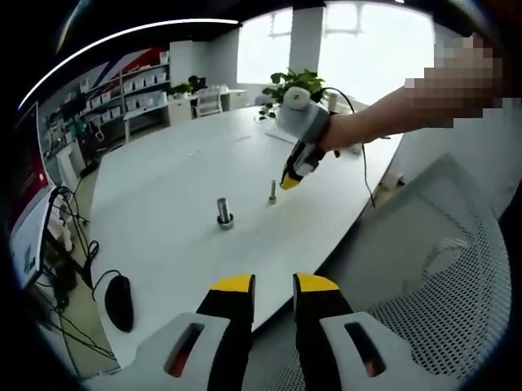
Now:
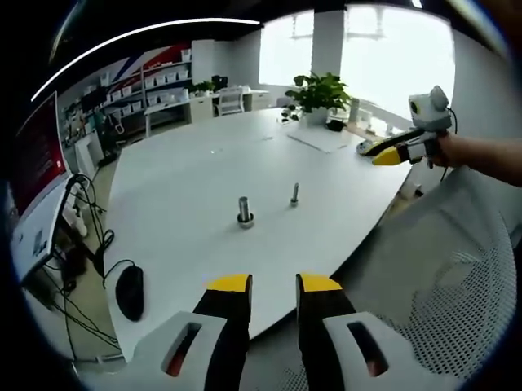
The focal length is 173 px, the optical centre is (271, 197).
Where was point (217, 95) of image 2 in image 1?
[195, 97]
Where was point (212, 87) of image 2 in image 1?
[190, 89]
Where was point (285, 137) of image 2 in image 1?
[262, 135]
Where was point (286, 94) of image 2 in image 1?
[264, 92]
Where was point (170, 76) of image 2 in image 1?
[149, 80]
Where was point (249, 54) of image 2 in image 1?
[228, 54]
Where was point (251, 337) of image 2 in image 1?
hidden
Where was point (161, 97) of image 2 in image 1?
[139, 101]
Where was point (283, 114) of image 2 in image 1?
[261, 112]
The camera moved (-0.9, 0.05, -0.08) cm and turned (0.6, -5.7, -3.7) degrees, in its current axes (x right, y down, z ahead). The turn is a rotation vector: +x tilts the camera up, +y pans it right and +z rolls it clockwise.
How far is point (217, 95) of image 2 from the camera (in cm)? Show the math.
In image 1: (195, 97)
Lens distortion: too large to triangulate
Estimated depth ≈ 276.6 cm
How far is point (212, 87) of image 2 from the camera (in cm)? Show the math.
In image 1: (190, 89)
Lens distortion: too large to triangulate
Estimated depth ≈ 297.1 cm
